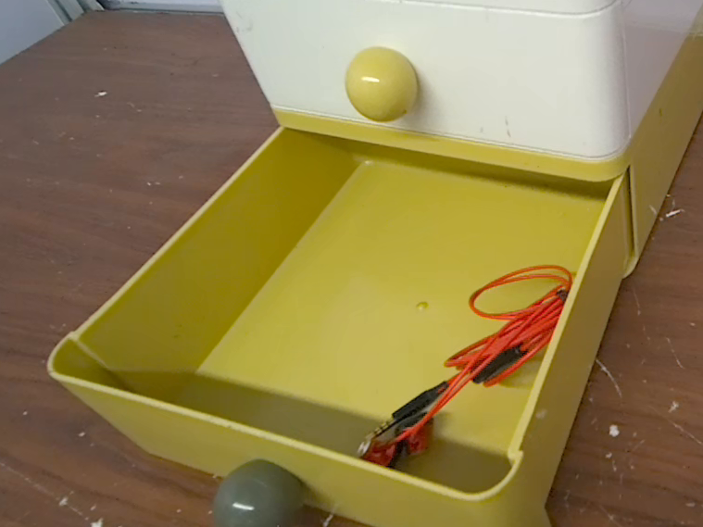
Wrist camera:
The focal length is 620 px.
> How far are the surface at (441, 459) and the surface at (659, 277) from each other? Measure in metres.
0.138
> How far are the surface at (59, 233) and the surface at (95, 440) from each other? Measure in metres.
0.196
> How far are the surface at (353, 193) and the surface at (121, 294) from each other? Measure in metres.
0.139
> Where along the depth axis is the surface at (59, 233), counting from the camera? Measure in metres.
0.521
